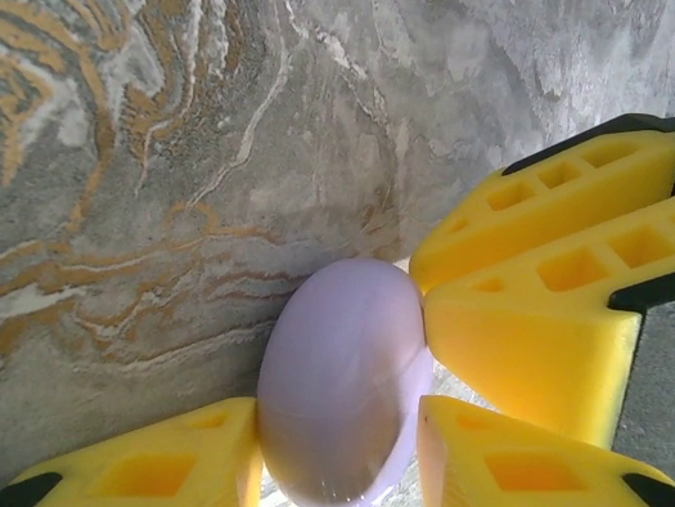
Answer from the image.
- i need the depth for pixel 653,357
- Measured from the camera, pixel 653,357 is 7.7 cm away.
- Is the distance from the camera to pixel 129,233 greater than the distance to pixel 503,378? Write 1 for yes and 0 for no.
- 0
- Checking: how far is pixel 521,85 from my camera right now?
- The estimated depth of pixel 521,85 from the camera is 17.0 cm.
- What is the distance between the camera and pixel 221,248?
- Pixel 221,248 appears at a camera distance of 8.3 cm.
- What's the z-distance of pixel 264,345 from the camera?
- Judging by eye, pixel 264,345 is 9.8 cm from the camera.
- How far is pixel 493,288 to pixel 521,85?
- The vector from pixel 493,288 to pixel 521,85 has a length of 10.3 cm.
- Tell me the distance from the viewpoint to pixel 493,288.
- Pixel 493,288 appears at a camera distance of 9.6 cm.
